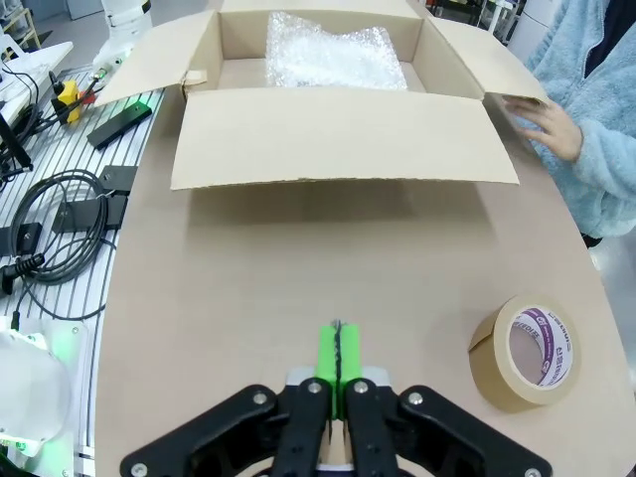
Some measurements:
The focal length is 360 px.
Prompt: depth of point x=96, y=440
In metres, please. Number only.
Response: 0.242

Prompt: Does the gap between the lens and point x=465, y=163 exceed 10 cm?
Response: Yep.

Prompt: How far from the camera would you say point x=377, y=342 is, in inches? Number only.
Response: 12.5

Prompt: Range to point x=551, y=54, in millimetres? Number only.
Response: 499

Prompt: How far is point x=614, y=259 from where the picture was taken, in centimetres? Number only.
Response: 151.2

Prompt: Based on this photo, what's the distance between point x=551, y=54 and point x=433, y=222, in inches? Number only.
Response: 18.6

